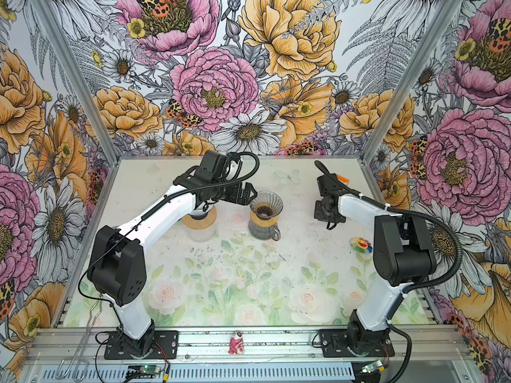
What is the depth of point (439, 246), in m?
0.850
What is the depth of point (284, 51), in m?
0.914
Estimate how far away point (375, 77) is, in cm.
98.7
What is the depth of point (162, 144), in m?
1.226
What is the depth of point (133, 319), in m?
0.585
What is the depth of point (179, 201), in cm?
57.4
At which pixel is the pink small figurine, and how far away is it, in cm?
(237, 344), 71.7 cm
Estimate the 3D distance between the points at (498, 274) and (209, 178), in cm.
76.6
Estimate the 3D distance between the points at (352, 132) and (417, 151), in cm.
29.1
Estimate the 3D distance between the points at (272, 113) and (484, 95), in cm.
64.3
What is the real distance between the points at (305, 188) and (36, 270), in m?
0.982
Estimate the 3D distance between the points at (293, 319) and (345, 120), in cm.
81.4
